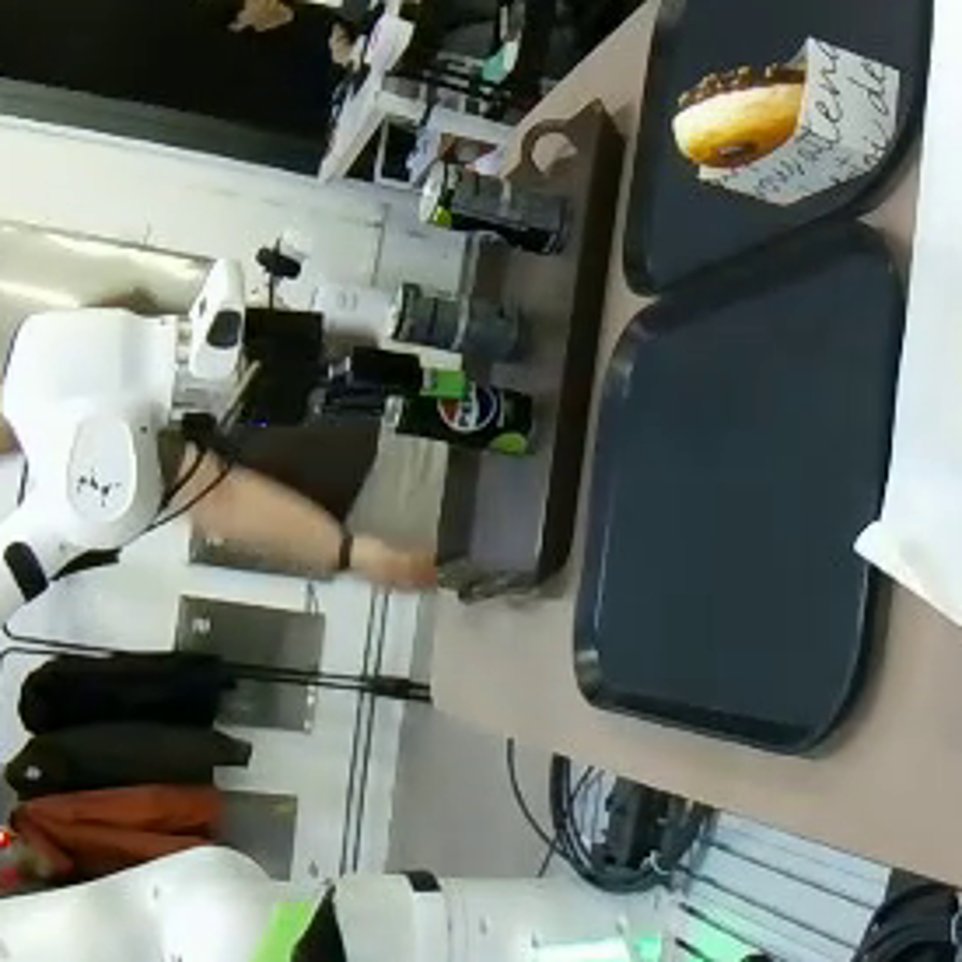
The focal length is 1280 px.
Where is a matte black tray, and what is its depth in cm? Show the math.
Pixel: (743, 425)
Endpoints: (712, 733), (762, 250)
Size in the image = √((762 - 712)² + (733 - 250)²) = 486 px
Physical size ≈ 26.6 cm
Distance from the camera = focal length × physical size / size in the image = 1280 × 26.6 / 486 = 70.1 cm
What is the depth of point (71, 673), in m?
3.851
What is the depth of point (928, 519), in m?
0.474
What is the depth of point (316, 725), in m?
4.237
